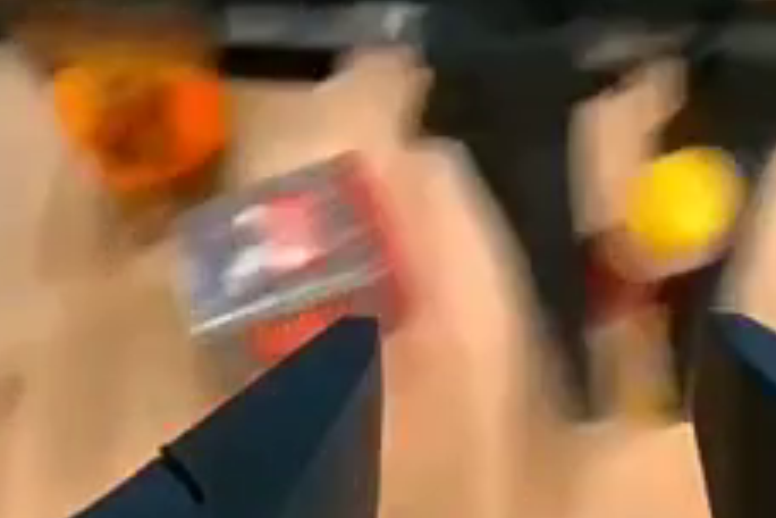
The estimated width of the yellow cap is 2 centimeters.
The yellow cap has a depth from the camera of 19 centimeters.
